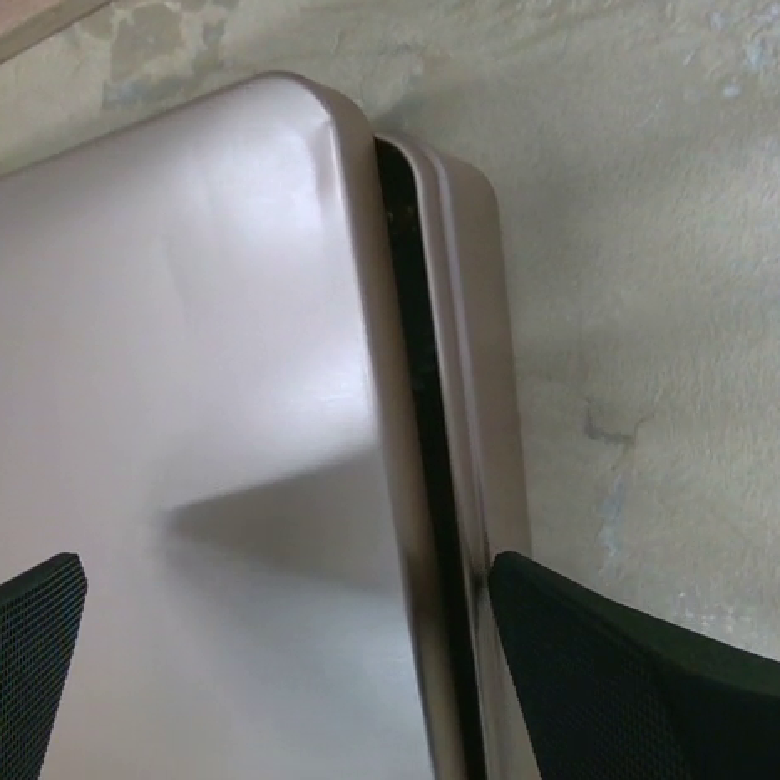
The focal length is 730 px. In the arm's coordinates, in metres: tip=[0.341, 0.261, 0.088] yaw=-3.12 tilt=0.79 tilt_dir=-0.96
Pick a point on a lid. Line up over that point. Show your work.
Lid: at (101, 347)
Going straight down, the gripper lands at: (294, 565)
Gap right in the image ≈ -0.049 m
Gap up in the image ≈ 0.044 m
Image right, in the arm's axes = (cos(yaw), sin(yaw)) = (cos(-3.12), sin(-3.12)) = (-1.000, -0.022)
Image up, in the arm's axes = (-sin(yaw), cos(yaw)) = (0.022, -1.000)
Move = gap right · image right + gap up · image up = -0.049 · (-1.000, -0.022) + 0.044 · (0.022, -1.000) = (0.050, -0.043) m
Target = tip + move = (0.341, 0.261) + (0.050, -0.043) = (0.391, 0.218) m
Length of the move = √(0.050² + (-0.043)²) = 0.066 m
Lined up before moving (within 0.02 m)? 0.066 ≥ 0.02, so no
